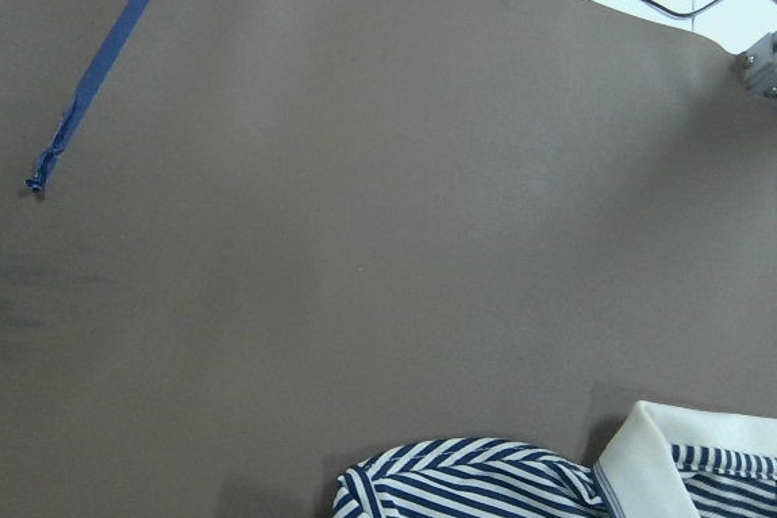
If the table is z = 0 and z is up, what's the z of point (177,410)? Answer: Approx. 0.0 cm.
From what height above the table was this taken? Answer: Approx. 28.4 cm.
